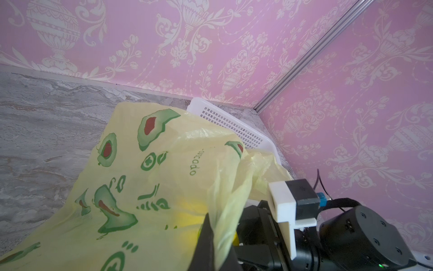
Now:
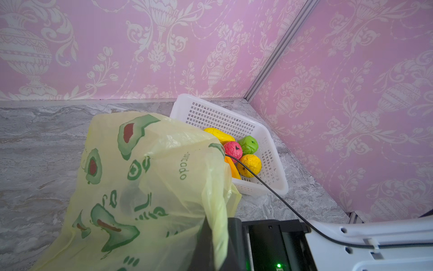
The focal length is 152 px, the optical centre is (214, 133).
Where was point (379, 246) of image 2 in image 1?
moved
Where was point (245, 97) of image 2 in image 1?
[255, 108]
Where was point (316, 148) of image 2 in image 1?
[318, 173]
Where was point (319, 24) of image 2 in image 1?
[341, 52]
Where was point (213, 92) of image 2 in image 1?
[225, 97]
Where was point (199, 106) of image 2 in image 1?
[210, 112]
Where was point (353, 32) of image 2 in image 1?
[374, 65]
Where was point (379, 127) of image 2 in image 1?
[386, 164]
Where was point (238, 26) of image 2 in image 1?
[262, 39]
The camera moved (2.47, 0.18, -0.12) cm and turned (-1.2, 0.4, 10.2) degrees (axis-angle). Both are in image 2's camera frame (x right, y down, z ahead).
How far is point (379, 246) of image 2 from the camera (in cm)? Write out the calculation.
Same point in image 1: it moved, so can't triangulate
Depth by eye ≈ 15.7 cm
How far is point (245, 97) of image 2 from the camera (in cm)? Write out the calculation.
Same point in image 1: (255, 108)
Lens distortion: small
Corrected for the turn = (255, 108) rotated by (1.2, -0.4, -10.2) degrees = (249, 98)
Disparity in x = 249 − 245 = 4 px, too small to triangulate
Depth by eye ≈ 96.2 cm
